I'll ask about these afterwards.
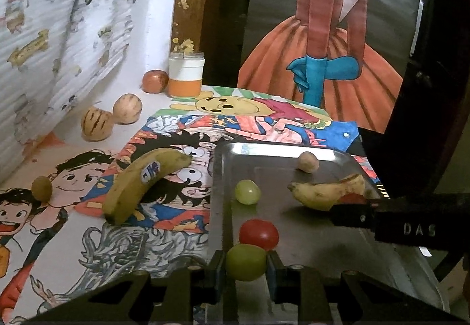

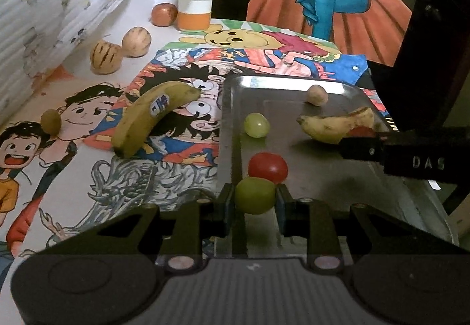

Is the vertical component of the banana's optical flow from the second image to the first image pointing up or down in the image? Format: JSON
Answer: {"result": "down"}
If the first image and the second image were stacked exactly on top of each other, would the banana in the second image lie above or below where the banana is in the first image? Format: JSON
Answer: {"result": "above"}
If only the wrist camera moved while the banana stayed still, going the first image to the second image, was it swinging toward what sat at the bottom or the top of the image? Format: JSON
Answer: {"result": "the bottom"}
